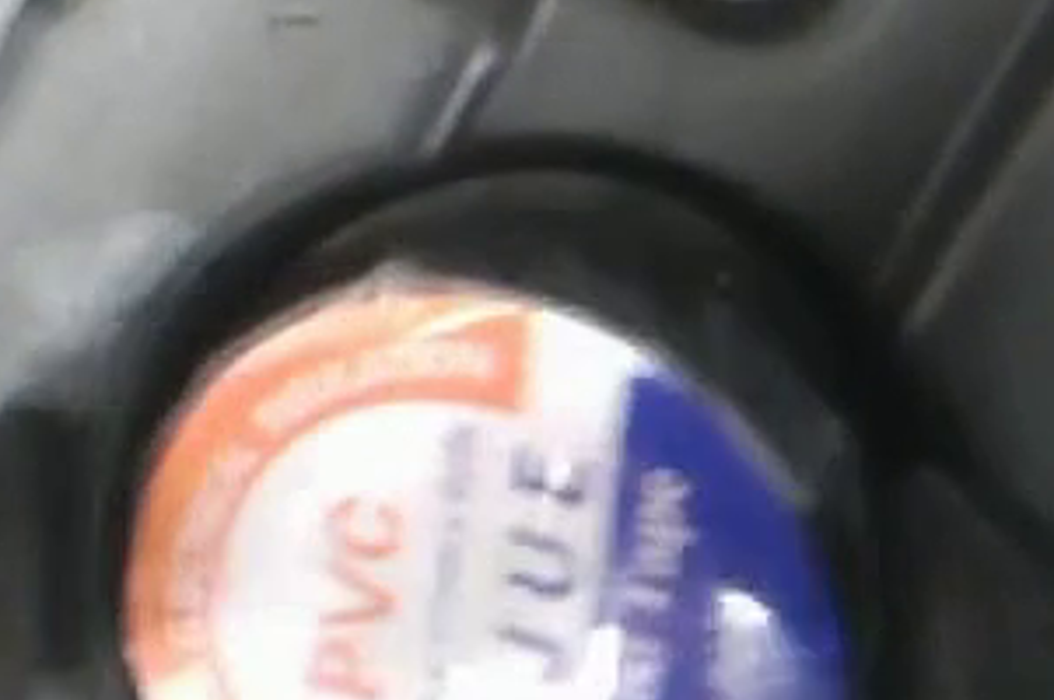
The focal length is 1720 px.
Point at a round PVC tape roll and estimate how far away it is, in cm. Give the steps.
Position in the image: (488, 638)
Endpoints: (129, 589), (846, 692)
Size in pixels = √((846 - 129)² + (692 - 589)²) = 724 px
Real size ≈ 4.5 cm
Depth = focal length × real size / size in pixels = 1720 × 4.5 / 724 = 10.7 cm
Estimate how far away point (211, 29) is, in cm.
12.7
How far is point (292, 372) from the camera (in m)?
0.108
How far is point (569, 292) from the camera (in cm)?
10.9
